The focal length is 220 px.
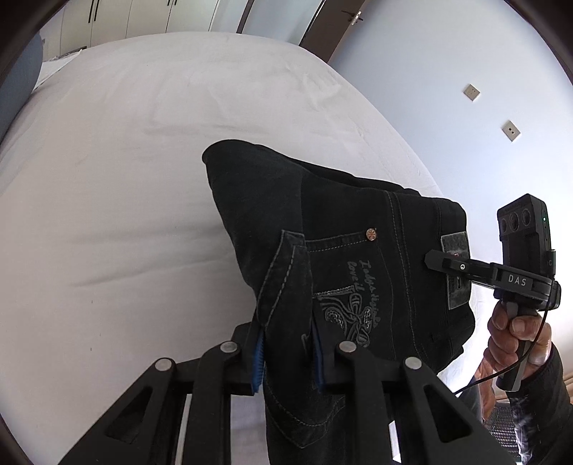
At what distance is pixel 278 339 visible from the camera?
9.5 cm

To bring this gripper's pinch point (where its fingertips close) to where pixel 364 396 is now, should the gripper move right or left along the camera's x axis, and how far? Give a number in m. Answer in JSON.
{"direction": "right", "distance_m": 0.024}

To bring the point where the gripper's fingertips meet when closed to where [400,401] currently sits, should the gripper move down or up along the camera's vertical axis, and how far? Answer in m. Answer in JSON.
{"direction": "down", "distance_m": 0.020}

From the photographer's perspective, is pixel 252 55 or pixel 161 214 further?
pixel 252 55

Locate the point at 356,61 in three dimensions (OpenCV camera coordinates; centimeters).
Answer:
(69.4, -175.7, 148.8)

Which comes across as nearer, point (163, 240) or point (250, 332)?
point (250, 332)

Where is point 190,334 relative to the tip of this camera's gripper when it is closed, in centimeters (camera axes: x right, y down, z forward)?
(-8.6, 4.8, 4.9)

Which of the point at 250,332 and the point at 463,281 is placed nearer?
the point at 250,332

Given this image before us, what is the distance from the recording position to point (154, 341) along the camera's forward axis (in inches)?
6.49

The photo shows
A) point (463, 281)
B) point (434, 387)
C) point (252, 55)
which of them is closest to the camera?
point (434, 387)

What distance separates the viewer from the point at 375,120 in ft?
1.781

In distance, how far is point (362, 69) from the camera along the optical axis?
4.806 ft

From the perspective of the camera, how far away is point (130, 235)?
206mm

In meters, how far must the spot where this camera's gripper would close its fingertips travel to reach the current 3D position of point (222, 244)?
0.130

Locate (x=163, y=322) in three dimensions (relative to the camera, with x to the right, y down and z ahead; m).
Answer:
(-0.113, 0.072, 0.177)

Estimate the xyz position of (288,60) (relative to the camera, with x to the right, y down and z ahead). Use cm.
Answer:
(1.6, -68.4, 60.9)

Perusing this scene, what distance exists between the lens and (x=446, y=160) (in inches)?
43.15

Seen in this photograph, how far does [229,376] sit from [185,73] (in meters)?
0.605

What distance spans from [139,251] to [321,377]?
0.721ft

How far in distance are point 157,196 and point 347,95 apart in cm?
66.5

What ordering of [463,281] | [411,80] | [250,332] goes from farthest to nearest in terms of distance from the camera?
1. [411,80]
2. [463,281]
3. [250,332]

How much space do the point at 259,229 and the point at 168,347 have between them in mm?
146

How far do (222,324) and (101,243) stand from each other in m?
0.166

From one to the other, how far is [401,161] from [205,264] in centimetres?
49.4

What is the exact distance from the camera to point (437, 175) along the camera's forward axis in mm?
1190

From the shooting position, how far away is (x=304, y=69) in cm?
60.2

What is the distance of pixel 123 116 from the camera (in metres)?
0.268
